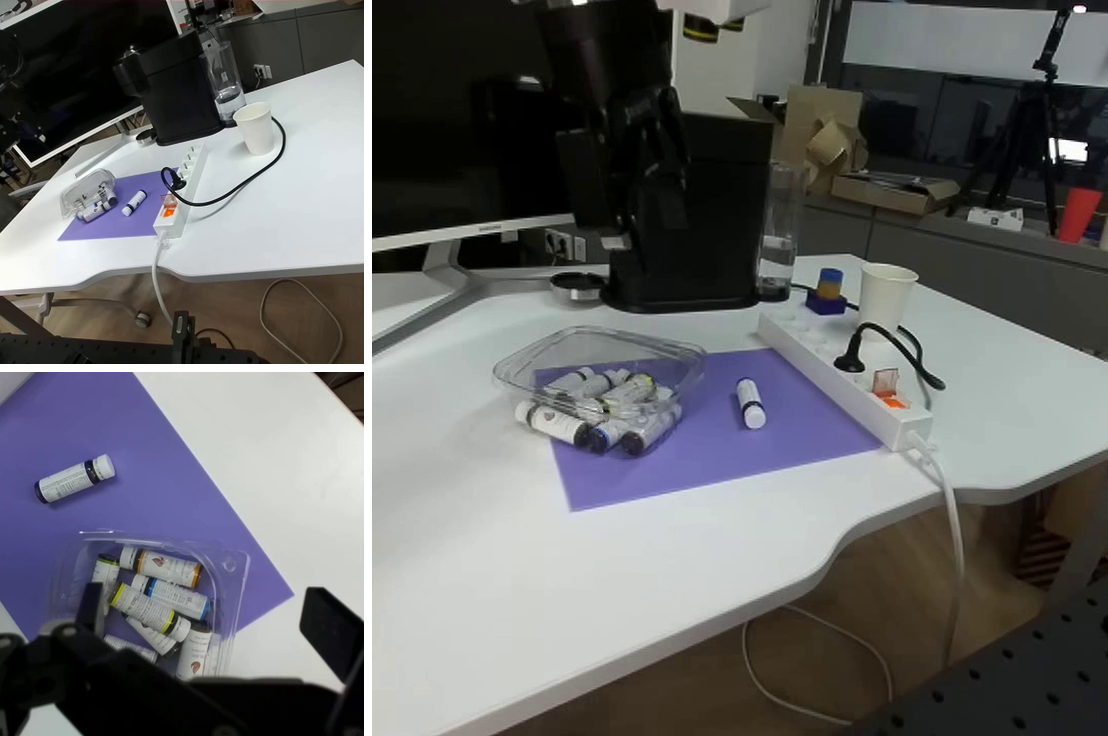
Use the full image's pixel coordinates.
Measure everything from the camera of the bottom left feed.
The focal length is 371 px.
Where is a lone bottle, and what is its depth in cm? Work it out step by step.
Location: (65, 482)
Opposite edges: (37, 494), (113, 463)
Size in pixels = √((113 - 37)² + (494 - 463)²) = 82 px
Real size ≈ 8.0 cm
Depth = focal length · real size / size in pixels = 371 · 8.0 / 82 = 36.2 cm
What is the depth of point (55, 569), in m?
0.395
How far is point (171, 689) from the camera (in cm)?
8.4
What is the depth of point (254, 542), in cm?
35.0
